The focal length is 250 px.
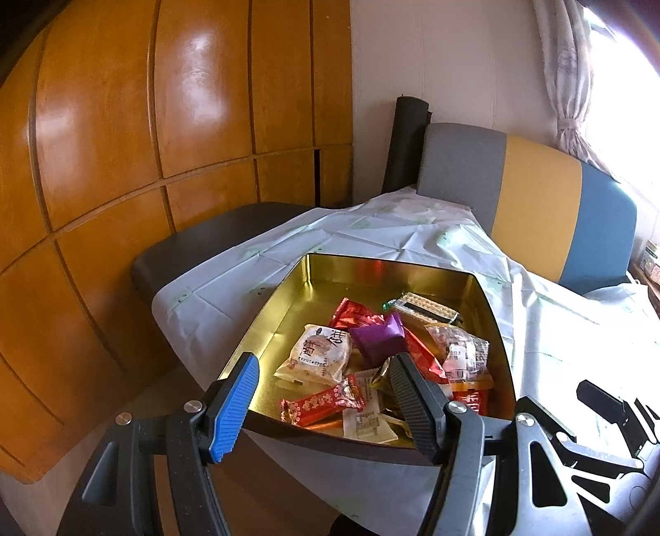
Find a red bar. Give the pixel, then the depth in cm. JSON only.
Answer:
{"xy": [322, 406], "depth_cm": 21.4}

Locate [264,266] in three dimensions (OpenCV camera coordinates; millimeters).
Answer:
(-114, -41, 475)

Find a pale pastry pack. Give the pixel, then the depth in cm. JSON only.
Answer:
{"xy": [320, 351], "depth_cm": 27.3}

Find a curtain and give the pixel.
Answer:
(565, 74)

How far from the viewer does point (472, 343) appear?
233mm

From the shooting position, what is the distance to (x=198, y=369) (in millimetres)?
293

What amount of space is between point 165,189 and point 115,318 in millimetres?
430

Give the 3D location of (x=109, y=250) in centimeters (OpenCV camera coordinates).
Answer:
(-61.2, -10.9, 52.6)

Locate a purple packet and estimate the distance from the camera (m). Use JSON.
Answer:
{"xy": [378, 336], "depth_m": 0.273}

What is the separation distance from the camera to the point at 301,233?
23.38 inches

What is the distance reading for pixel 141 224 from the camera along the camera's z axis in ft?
1.951

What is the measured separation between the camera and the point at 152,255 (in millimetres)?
565

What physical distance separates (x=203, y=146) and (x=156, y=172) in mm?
187

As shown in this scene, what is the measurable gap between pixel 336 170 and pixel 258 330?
1274 mm

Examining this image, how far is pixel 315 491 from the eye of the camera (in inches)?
7.12

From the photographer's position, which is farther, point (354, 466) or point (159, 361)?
point (159, 361)

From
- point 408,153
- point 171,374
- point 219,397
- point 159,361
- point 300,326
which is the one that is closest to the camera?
point 219,397

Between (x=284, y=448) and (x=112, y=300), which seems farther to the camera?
(x=112, y=300)

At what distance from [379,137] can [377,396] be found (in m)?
1.464

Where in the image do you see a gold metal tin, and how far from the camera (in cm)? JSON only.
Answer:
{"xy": [363, 272], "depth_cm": 39.7}

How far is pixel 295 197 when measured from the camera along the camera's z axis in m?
1.144

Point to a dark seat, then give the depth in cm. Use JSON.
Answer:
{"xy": [215, 243], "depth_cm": 58.5}

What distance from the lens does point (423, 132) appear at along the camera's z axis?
0.992m
